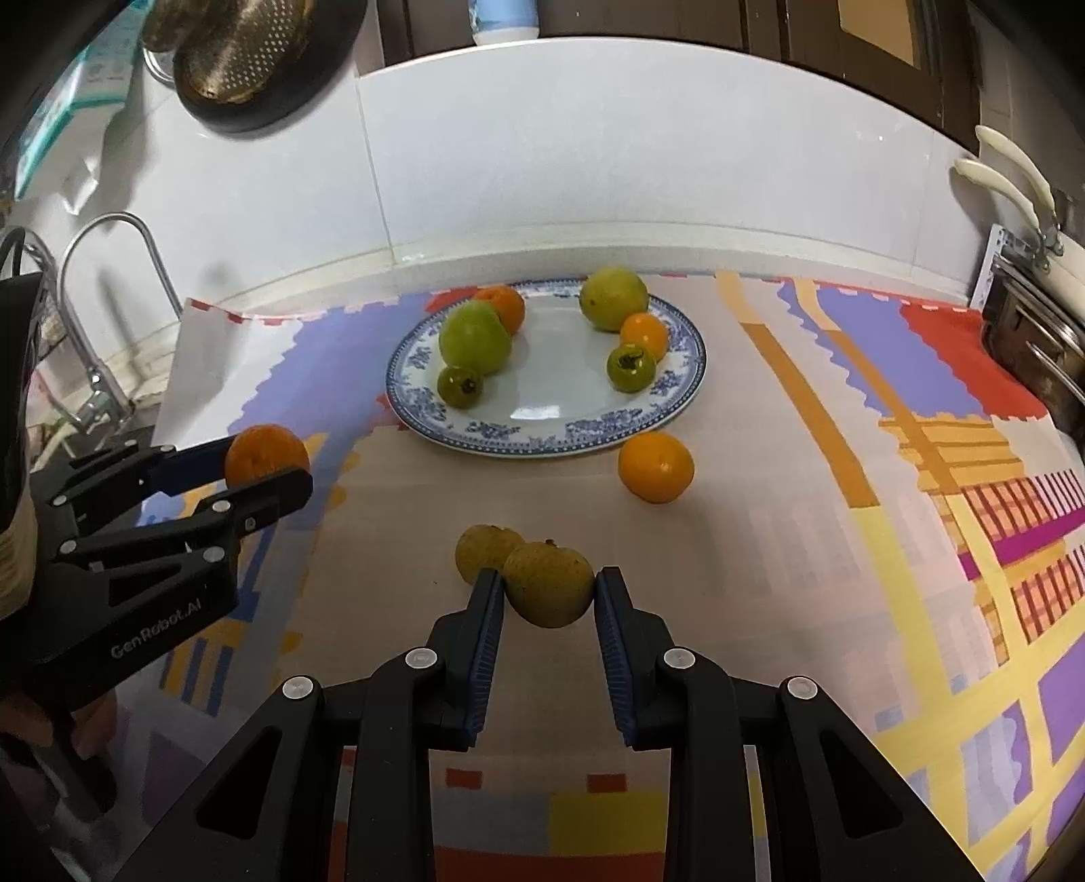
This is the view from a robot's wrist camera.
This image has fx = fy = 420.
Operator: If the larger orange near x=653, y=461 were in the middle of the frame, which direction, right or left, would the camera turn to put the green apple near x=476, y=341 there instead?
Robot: left
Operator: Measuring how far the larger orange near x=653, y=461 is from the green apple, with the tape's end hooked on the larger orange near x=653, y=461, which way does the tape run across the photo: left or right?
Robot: left
